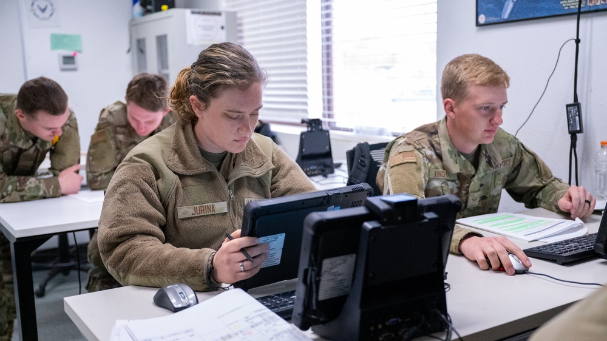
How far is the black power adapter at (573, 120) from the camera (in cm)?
229.9
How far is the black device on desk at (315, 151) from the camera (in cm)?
316.4
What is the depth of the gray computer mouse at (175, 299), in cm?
120.2
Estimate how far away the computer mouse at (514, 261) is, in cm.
138.6
